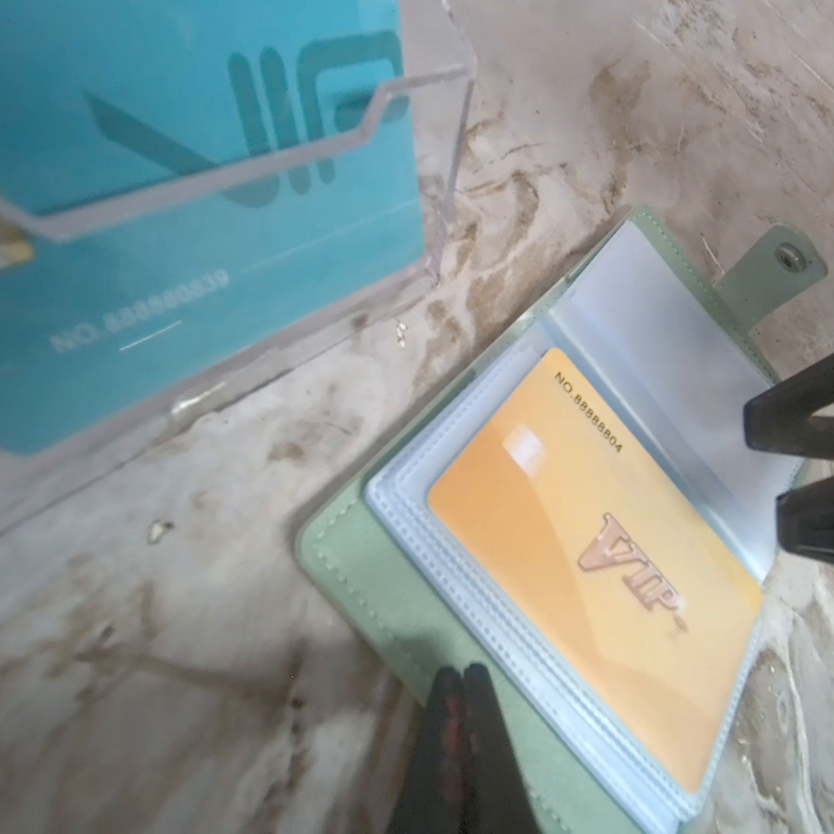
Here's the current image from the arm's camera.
the golden yellow credit card longest visible dimension (millimetres)	86
